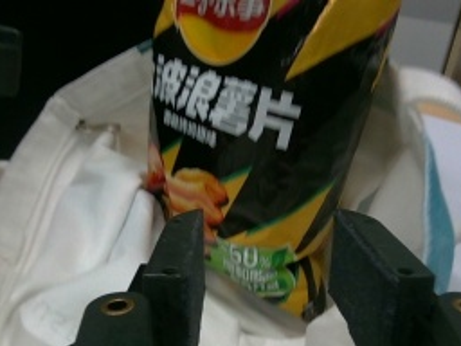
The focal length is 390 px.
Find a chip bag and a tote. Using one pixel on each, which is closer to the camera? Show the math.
Chip bag: at (269, 65), depth ≈ 16.9 cm
Tote: at (54, 229), depth ≈ 25.2 cm
Comparison: 16.9 < 25.2
Closer: chip bag
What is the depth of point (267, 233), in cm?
19.7
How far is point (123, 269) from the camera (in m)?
0.212
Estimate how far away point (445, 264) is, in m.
0.152
